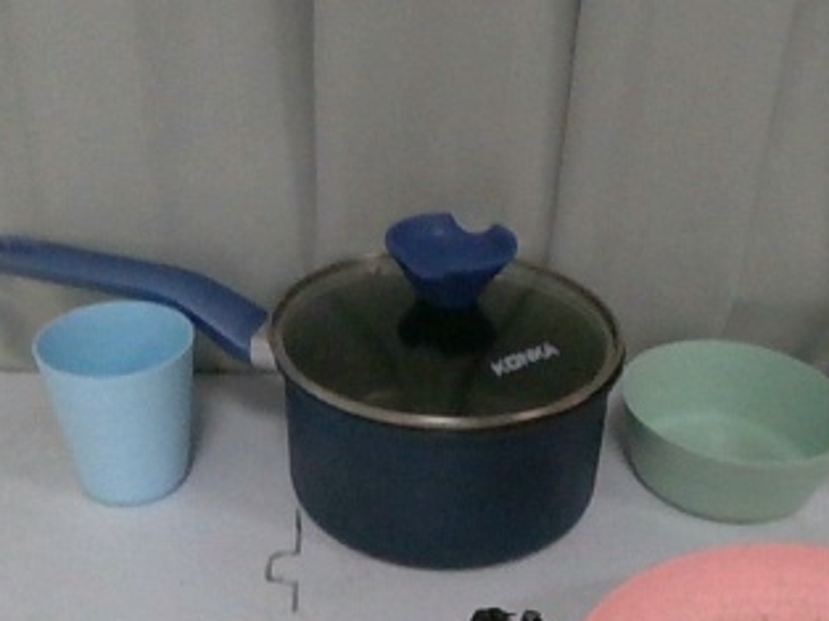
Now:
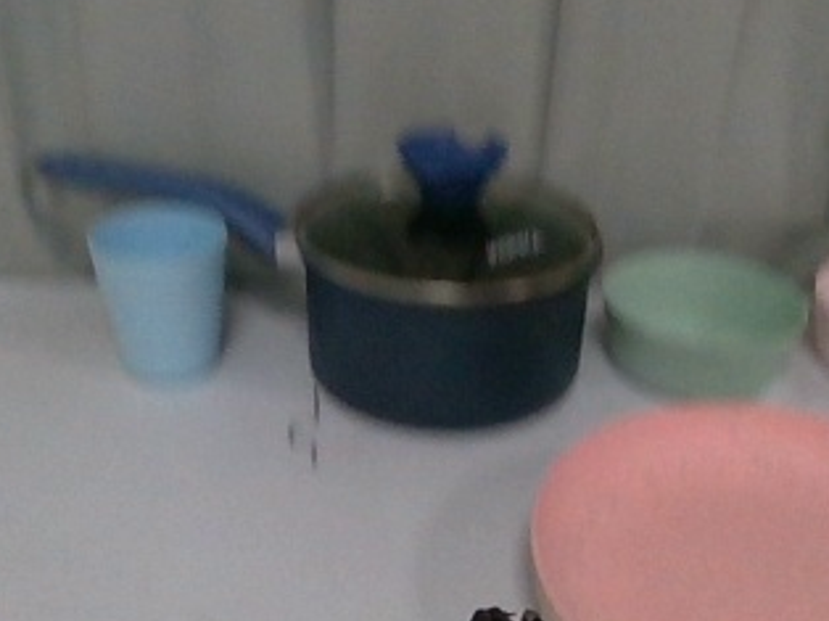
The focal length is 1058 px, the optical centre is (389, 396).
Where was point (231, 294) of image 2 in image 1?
[201, 393]
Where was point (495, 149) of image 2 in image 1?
[498, 240]
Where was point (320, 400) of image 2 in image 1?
[303, 528]
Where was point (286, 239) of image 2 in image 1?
[262, 340]
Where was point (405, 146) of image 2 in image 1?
[395, 239]
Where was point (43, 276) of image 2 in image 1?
out of view
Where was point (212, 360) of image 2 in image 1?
[179, 478]
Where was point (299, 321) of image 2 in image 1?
[279, 428]
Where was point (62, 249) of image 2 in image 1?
[14, 340]
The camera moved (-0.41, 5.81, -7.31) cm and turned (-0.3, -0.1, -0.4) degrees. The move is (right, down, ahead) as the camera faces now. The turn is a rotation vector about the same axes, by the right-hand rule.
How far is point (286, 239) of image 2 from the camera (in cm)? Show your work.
Match in image 1: (262, 340)
Lens distortion: small
Corrected for the turn = (262, 340) rotated by (0.3, 0.1, 0.4) degrees = (264, 334)
Shift in y = 334 − 239 = 95 px
Pixels from centre = 334 − 396 = -62 px
Depth = (focal length × move down − pixels from centre × move ahead) ÷ shift = (1058 × 5.81 − (-62) × (-7.31)) ÷ 95 = (6146.98 − 453.22) ÷ 95 = 5693.76 ÷ 95 = 59.9 cm
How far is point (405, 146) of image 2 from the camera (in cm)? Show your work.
Match in image 1: (395, 239)
Lens distortion: small
Corrected for the turn = (395, 239) rotated by (0.3, 0.1, 0.4) degrees = (398, 233)
Shift in y = 233 − 146 = 87 px
Pixels from centre = 233 − 396 = -163 px
Depth = (focal length × move down − pixels from centre × move ahead) ÷ shift = (1058 × 5.81 − (-163) × (-7.31)) ÷ 87 = (6146.98 − 1191.53) ÷ 87 = 4955.45 ÷ 87 = 57.0 cm
